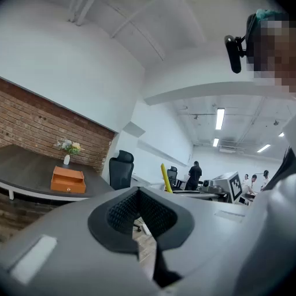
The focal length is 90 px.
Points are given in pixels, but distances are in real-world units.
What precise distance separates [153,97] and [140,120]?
1.490ft

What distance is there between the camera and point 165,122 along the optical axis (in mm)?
2591

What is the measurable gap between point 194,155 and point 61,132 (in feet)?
21.55

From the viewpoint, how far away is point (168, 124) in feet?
8.79

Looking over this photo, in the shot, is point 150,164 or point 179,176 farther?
point 179,176

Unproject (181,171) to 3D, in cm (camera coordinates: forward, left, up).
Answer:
(484.8, -191.9, -136.9)

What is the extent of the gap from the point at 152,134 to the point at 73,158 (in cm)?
172.4

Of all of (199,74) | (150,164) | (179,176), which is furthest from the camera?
(179,176)

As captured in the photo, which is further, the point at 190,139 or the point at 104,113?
the point at 190,139

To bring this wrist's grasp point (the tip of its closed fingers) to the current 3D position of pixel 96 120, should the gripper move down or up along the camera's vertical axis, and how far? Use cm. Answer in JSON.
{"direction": "up", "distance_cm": 44.3}

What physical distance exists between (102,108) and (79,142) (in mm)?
596

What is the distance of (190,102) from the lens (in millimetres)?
2485

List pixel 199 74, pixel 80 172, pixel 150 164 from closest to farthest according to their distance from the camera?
pixel 80 172
pixel 199 74
pixel 150 164

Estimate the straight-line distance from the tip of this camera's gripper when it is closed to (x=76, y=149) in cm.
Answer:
109.3

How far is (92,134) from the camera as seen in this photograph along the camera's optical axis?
45.00 inches

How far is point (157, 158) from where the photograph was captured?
268.5cm

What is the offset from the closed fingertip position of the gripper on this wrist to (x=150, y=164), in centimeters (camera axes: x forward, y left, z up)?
(233.6, -8.3, -43.0)

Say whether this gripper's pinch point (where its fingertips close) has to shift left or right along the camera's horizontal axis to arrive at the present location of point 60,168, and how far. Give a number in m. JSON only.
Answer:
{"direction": "left", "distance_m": 0.701}

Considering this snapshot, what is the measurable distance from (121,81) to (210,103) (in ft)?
8.46

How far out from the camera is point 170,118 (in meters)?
2.81

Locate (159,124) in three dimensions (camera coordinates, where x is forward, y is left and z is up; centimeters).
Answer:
(231.4, -31.0, 64.5)

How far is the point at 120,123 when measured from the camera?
1347mm

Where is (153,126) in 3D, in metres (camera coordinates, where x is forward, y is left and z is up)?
(2.127, -0.140, 0.521)

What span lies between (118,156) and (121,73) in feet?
4.76

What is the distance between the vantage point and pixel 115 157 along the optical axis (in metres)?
1.32

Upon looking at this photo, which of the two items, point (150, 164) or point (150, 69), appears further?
point (150, 164)

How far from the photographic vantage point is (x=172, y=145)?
122.78 inches
